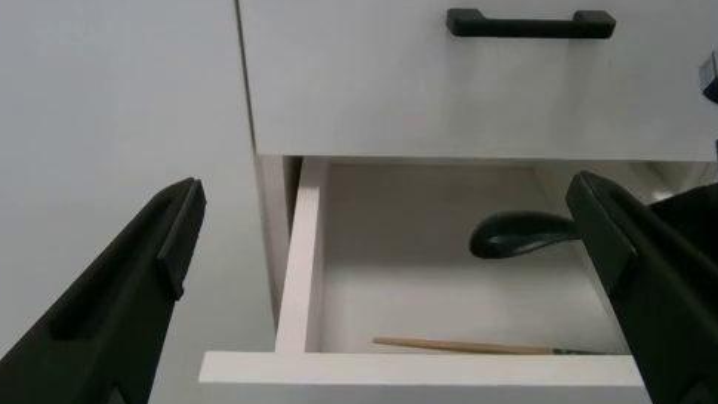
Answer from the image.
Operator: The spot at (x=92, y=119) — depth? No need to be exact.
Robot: 0.35 m
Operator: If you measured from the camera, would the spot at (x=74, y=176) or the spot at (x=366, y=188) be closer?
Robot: the spot at (x=74, y=176)
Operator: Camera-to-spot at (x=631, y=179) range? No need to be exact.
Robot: 0.44 m
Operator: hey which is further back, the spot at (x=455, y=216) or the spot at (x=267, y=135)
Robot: the spot at (x=455, y=216)
